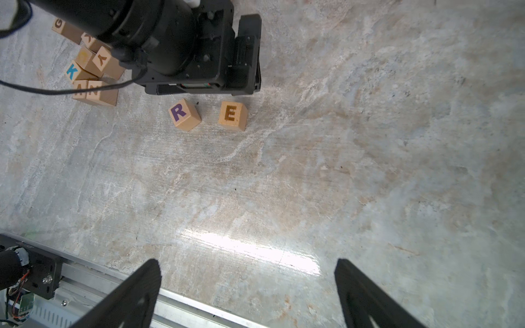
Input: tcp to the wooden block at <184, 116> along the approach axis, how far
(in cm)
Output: 19.4 cm.
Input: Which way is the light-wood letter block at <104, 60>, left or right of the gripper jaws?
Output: Left.
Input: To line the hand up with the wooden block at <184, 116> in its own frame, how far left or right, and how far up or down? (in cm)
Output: Left 9.4 cm, then up 2.8 cm.
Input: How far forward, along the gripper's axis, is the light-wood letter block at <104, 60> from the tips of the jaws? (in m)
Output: 0.274 m.
